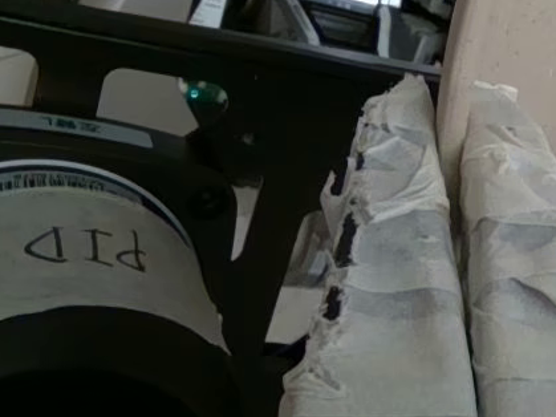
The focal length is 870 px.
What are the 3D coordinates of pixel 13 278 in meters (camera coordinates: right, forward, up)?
(-0.049, 0.169, -0.013)

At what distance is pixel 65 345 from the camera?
6.20 inches

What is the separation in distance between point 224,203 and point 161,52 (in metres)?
0.044

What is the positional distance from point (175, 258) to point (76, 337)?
46mm

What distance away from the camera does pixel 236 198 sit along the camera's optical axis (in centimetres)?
25.6

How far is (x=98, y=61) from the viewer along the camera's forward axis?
226 millimetres

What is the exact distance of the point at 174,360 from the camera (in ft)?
0.549

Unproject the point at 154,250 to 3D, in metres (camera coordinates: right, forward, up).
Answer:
(-0.027, 0.197, -0.009)

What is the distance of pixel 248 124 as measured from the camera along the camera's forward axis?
9.60 inches

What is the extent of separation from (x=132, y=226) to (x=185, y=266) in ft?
0.053

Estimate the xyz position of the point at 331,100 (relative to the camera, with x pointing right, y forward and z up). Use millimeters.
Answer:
(16, 247, 31)

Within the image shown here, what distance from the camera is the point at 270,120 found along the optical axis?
24.5 cm

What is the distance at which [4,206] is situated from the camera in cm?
19.4

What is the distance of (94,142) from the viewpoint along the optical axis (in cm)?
21.4

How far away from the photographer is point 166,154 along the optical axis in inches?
8.84
